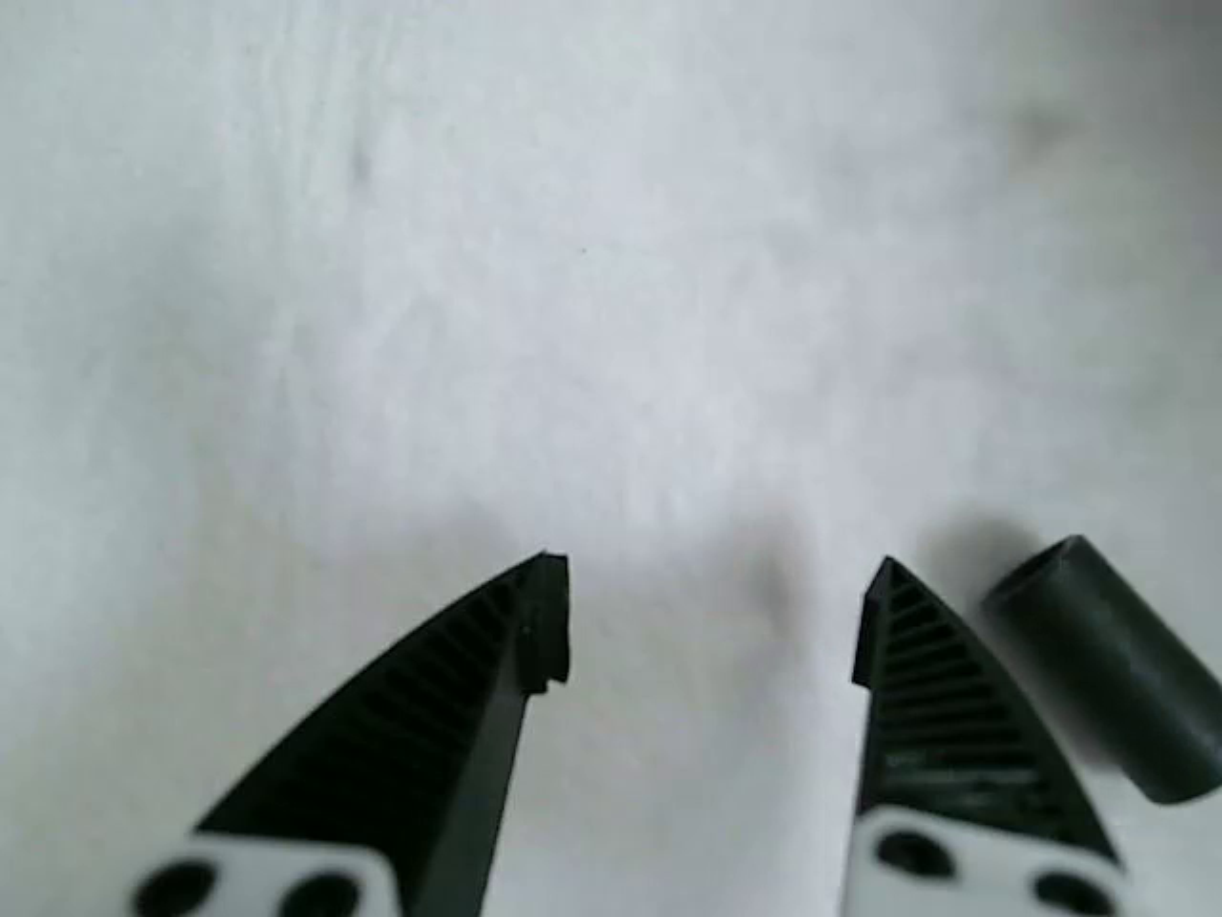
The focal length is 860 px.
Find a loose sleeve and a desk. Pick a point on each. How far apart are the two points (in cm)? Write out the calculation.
Loose sleeve: pixel (1117, 658), depth ≈ 12.6 cm
Desk: pixel (573, 289), depth ≈ 15.6 cm
Gap in the image plane ≈ 10.0 cm
Depth gap = 15.6 - 12.6 = 3.0 cm
Distance = √(gap in the image plane² + depth gap²) = √(10.0² + 3.0²) = 10.4 cm
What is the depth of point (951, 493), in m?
0.14
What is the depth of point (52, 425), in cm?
16.6
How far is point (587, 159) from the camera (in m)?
0.16
